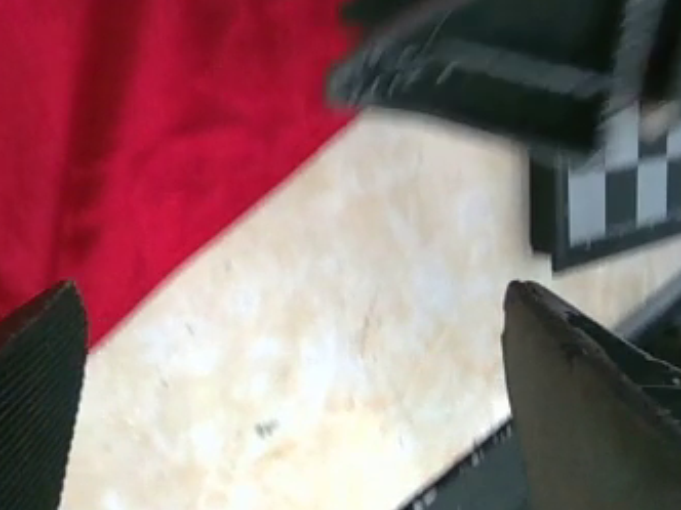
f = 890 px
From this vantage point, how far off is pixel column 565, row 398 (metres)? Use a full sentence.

Along the camera's viewing axis, pixel column 565, row 398 is 0.119 m out.

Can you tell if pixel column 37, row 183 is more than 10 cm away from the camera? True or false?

True.

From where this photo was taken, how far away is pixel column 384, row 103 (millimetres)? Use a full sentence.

Along the camera's viewing axis, pixel column 384, row 103 is 255 mm out.

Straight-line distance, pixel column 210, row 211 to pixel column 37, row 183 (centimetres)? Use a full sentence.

The Euclidean distance from pixel column 210, row 211 to pixel column 37, row 183 measures 7.1 cm.

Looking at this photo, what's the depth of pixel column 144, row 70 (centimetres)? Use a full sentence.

Pixel column 144, row 70 has a depth from the camera of 30.5 cm.

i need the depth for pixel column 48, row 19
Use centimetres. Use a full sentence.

The estimated depth of pixel column 48, row 19 from the camera is 27.9 cm.

